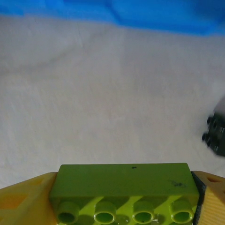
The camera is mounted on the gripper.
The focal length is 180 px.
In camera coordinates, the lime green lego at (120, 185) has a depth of 8 cm.
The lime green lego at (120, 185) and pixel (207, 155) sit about 13 cm from each other.
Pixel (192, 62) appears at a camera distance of 16 cm.
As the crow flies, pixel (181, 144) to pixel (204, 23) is 11 cm.
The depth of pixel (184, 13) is 11 cm.
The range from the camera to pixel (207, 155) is 17 cm.
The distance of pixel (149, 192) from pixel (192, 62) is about 13 cm.
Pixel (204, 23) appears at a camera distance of 12 cm.
